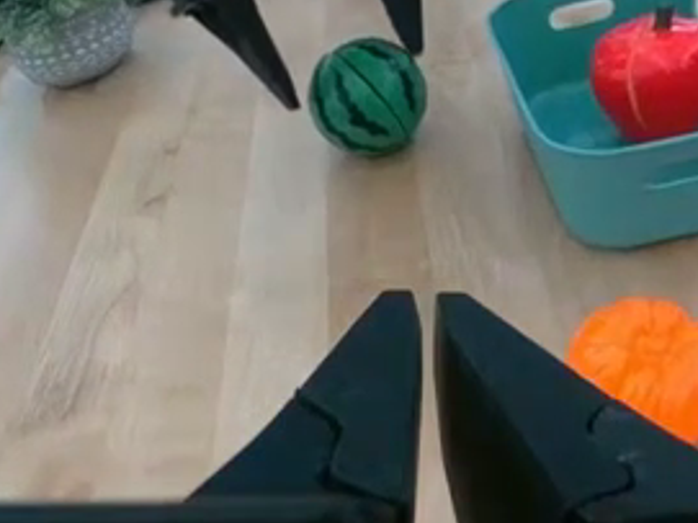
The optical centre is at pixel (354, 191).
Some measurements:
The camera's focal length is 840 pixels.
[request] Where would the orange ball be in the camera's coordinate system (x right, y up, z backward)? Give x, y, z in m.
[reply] (0.092, -0.051, -0.262)
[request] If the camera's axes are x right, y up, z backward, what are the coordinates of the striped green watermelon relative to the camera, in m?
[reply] (0.006, 0.050, -0.421)
